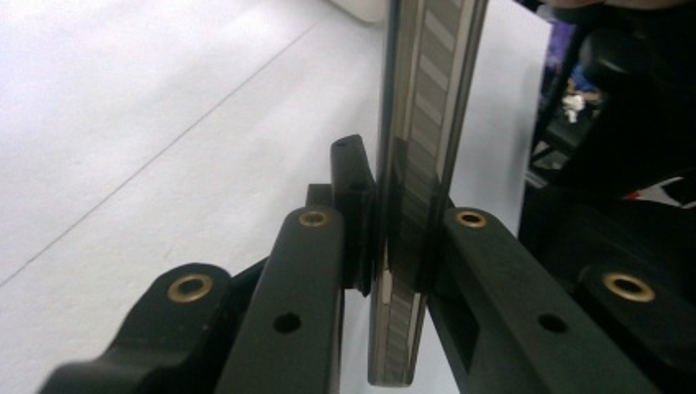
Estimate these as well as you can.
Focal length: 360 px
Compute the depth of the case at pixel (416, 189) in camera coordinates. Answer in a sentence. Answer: From the lens, the case at pixel (416, 189) is about 7.5 centimeters away.
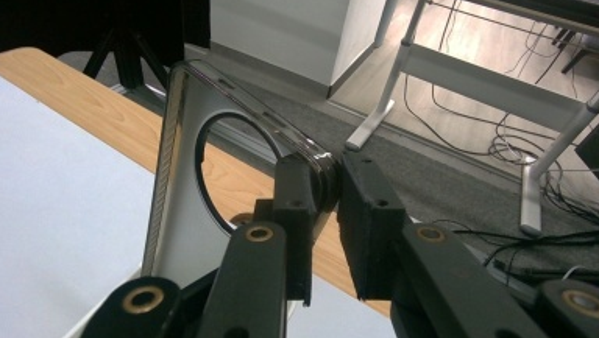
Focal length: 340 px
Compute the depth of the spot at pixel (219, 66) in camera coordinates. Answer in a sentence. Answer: From the lens, the spot at pixel (219, 66) is about 185.2 centimeters away.
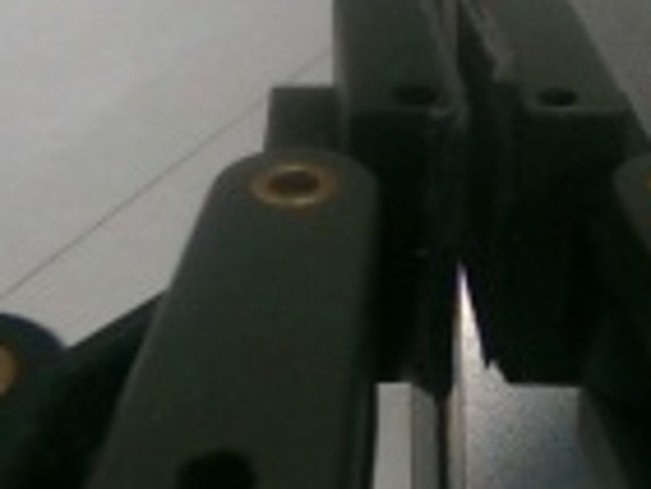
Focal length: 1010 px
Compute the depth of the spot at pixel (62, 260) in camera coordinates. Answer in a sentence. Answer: From the lens, the spot at pixel (62, 260) is about 19.2 centimeters away.
